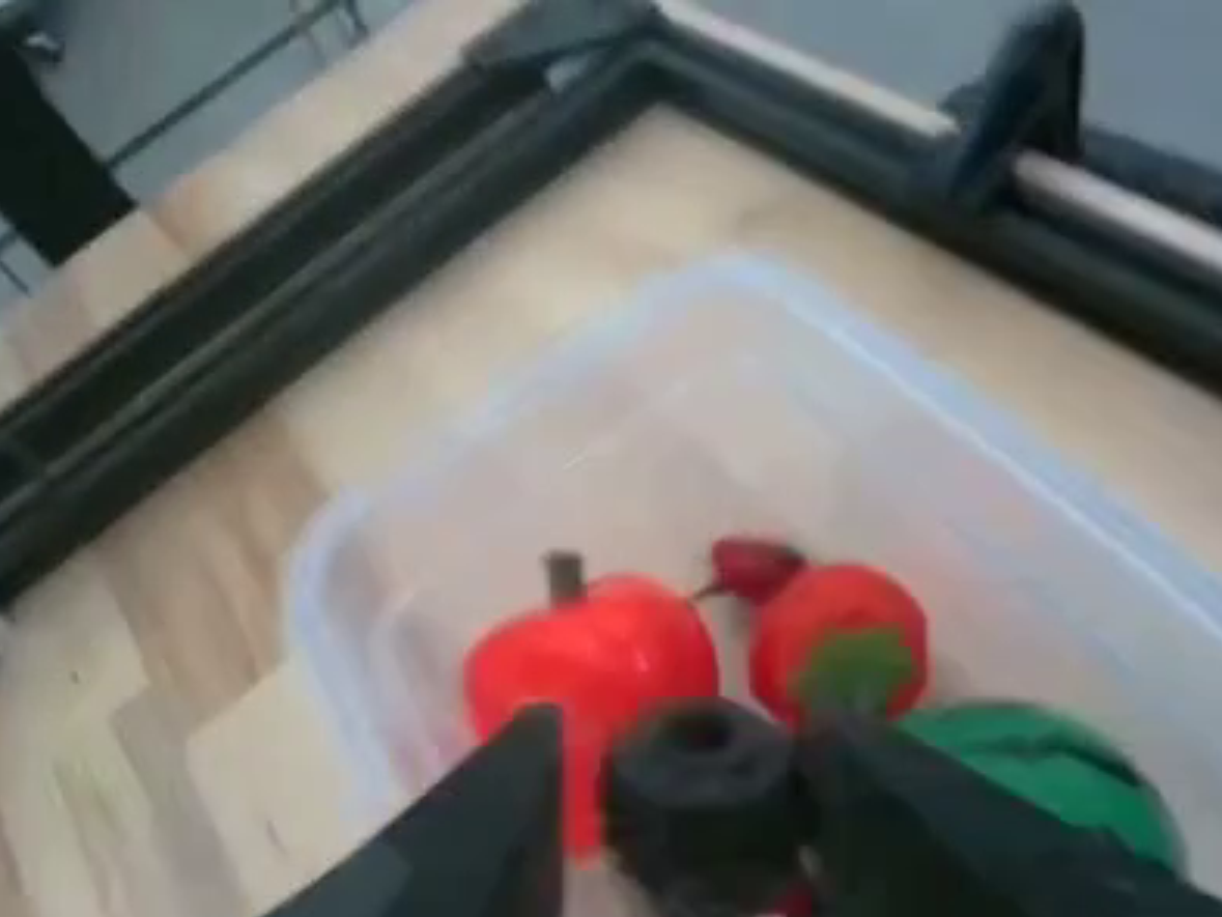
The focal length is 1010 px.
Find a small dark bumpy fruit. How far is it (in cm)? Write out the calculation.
Pixel: (701, 791)
Edge pixels: (606, 837), (800, 810)
Apparent size = sqrt((800 - 606)**2 + (837 - 810)**2) = 196 px
Real size ~ 2.1 cm
Depth = focal length * real size / apparent size = 1010 * 2.1 / 196 = 10.8 cm
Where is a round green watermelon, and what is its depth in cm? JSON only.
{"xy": [1018, 744], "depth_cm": 16.5}
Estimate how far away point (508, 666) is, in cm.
20.0
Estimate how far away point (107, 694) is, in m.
0.313
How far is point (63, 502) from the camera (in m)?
0.350
